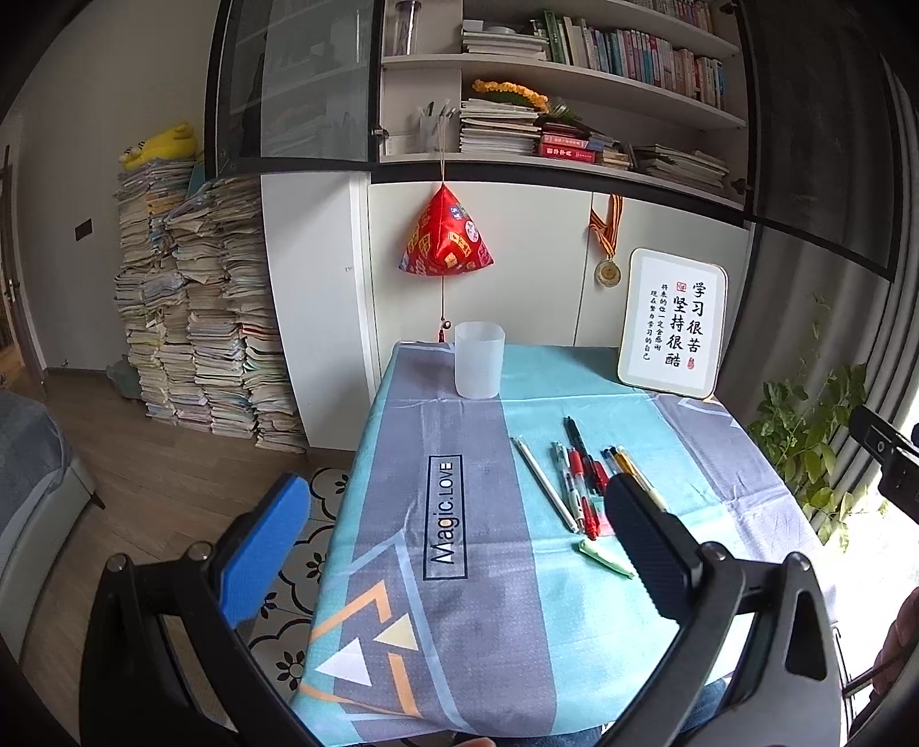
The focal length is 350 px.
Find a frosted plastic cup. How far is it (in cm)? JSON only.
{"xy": [483, 356], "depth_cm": 48.0}
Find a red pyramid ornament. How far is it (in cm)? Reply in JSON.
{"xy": [445, 245], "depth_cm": 63.2}
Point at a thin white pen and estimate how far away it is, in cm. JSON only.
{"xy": [518, 442], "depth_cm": 43.5}
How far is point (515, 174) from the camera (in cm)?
70.6
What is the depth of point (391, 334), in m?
0.901
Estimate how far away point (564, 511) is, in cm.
33.5
